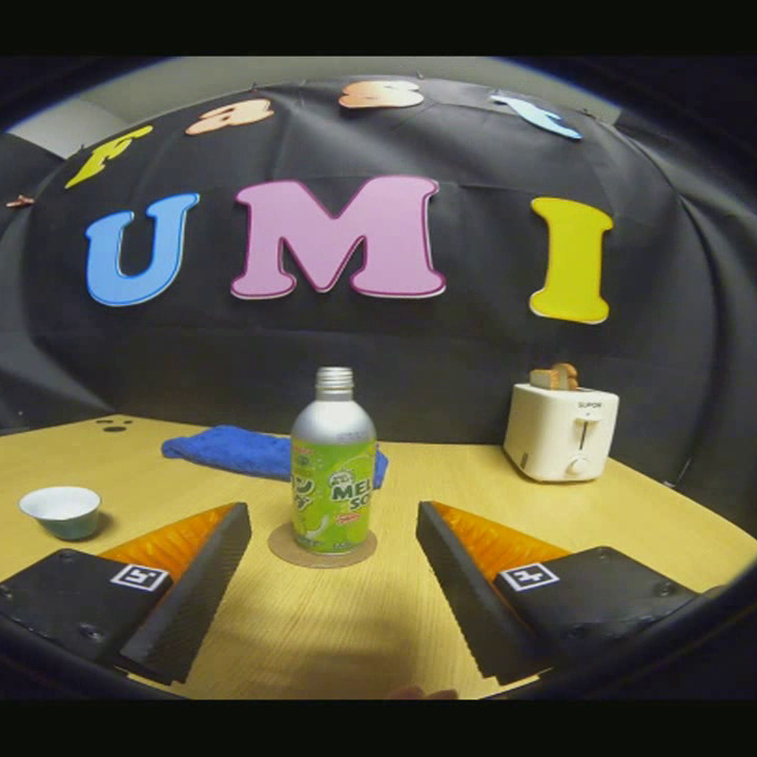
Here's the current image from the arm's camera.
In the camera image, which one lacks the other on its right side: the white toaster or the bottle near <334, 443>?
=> The white toaster
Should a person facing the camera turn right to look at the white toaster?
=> No
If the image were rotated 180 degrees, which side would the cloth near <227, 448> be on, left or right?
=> Right
